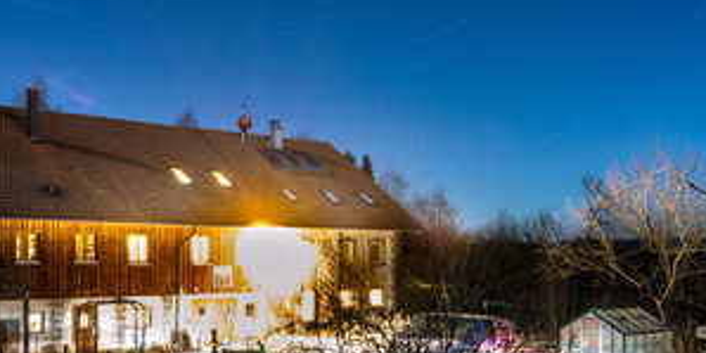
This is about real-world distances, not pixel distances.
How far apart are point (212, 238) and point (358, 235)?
7464 millimetres

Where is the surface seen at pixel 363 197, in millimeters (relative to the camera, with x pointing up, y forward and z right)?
(-1167, 37269, 559)

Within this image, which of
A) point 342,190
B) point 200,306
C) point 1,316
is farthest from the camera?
point 342,190

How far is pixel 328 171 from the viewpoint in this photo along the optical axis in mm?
38426

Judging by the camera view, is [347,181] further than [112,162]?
Yes

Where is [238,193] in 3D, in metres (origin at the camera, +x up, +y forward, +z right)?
(-0.82, 32.89, -5.09)

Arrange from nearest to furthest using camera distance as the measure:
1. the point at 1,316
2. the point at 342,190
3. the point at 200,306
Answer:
the point at 1,316
the point at 200,306
the point at 342,190

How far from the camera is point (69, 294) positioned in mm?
26736

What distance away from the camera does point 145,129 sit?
35.3 metres

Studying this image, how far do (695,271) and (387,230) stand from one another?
14672 mm

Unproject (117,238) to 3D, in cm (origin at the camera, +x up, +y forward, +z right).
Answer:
(-243, 2827, -904)

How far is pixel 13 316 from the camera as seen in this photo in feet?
83.2

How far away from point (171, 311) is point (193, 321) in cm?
104

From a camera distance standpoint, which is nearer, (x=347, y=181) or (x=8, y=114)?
(x=8, y=114)

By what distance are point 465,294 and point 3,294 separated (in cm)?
1772

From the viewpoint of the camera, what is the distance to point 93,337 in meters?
27.1

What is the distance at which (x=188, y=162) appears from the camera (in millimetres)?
33720

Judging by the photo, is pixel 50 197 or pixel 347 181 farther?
pixel 347 181

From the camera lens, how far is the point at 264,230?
31.7m

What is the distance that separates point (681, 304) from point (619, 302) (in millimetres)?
34006

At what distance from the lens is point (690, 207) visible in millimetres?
24546

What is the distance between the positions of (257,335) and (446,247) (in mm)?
19693

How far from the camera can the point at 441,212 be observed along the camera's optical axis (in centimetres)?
6354
